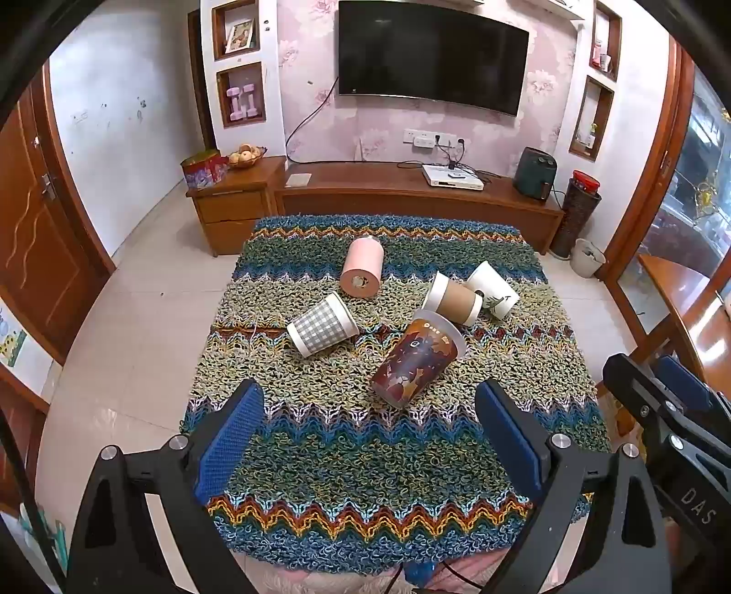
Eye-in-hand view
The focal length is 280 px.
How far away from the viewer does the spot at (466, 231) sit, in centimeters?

I'd estimate 61.6 centimeters.

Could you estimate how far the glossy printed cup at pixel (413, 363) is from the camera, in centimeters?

Estimated at 32.3 centimeters.

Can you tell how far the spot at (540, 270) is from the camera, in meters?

Looks like 0.536 meters.

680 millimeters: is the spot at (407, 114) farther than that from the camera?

Yes

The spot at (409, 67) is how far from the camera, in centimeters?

It's 110.5 centimeters away.

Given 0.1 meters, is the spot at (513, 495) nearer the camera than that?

No

